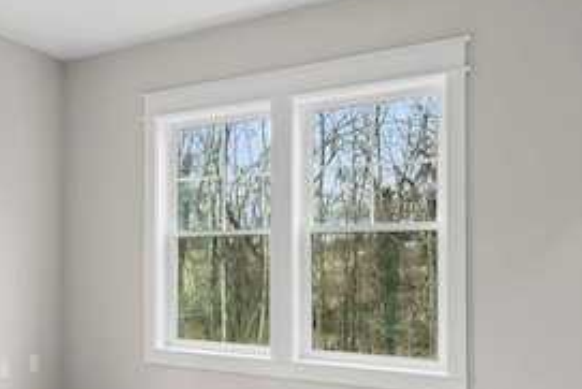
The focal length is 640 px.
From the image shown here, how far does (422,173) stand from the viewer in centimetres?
379

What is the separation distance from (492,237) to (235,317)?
1560mm

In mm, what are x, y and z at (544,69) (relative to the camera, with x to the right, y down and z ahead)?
(1143, -567, 3501)

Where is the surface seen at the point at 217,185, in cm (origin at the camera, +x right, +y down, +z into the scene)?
(-50, -5, 425)

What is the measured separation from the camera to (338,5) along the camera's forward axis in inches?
154

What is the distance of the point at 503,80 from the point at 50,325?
3163 millimetres

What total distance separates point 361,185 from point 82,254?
1.99 m

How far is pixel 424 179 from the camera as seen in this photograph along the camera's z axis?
3.78 m

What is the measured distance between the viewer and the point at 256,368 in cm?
387

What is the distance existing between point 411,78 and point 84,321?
263cm

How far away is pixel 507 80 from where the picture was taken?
11.7ft

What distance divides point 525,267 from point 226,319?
1.72 metres

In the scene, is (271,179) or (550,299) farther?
(271,179)

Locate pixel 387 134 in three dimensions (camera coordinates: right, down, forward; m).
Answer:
(0.50, -0.32, 3.88)

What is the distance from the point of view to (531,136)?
3485 millimetres

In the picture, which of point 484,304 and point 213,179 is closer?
point 484,304

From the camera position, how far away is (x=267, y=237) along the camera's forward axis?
4.06 metres

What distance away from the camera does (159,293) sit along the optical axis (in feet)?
13.8

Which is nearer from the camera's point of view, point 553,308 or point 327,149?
point 553,308

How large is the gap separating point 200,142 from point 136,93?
57 centimetres

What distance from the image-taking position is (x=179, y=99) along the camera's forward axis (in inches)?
166
